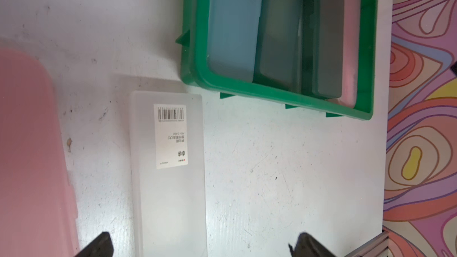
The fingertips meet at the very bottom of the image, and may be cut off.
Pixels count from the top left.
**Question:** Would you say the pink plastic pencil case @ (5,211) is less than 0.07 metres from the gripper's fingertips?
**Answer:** no

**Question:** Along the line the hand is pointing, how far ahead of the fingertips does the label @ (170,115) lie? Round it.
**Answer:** 0.10 metres

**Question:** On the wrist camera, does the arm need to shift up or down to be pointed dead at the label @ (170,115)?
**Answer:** up

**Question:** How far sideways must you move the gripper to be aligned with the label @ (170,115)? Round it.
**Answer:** left by 0.03 metres

